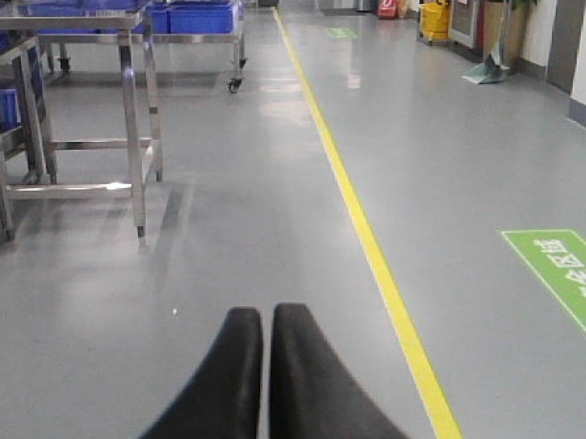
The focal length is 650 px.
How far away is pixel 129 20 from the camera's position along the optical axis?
200.7 cm

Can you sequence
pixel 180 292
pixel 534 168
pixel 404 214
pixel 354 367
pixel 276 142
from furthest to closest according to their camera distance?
1. pixel 276 142
2. pixel 534 168
3. pixel 404 214
4. pixel 180 292
5. pixel 354 367

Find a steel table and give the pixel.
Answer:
(82, 97)

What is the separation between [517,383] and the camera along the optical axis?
1.60 m

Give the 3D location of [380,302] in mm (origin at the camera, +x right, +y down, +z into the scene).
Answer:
(256, 243, 1918)

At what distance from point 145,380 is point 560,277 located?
1302 millimetres

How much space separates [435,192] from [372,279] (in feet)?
2.65

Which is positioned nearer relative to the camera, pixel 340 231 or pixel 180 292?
pixel 180 292

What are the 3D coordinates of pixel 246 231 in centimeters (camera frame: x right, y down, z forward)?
(-16.7, 4.5, 234.7)

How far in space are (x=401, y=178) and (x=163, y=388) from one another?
163.3 cm

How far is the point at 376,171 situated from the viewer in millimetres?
2934

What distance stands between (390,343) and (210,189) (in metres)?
1.25

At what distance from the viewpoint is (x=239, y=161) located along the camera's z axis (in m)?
3.05

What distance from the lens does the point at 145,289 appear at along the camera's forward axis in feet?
6.48

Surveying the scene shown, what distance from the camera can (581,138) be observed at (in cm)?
341.1

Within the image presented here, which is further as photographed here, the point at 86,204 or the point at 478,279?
the point at 86,204

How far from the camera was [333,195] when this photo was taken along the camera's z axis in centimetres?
267.8

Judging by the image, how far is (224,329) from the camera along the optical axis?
0.10 m
